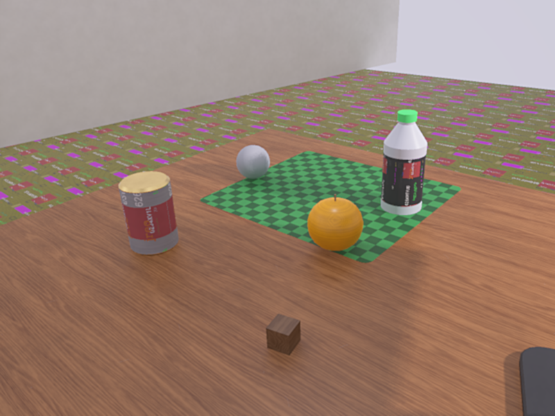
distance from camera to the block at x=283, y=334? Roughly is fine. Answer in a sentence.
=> The distance from the camera to the block at x=283, y=334 is 21 inches.
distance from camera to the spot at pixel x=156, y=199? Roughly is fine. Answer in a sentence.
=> The distance from the camera to the spot at pixel x=156, y=199 is 28 inches.
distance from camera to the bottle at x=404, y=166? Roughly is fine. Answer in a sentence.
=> The distance from the camera to the bottle at x=404, y=166 is 31 inches.
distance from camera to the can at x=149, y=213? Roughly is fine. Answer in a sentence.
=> The distance from the camera to the can at x=149, y=213 is 28 inches.
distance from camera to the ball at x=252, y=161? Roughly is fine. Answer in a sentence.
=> The distance from the camera to the ball at x=252, y=161 is 38 inches.
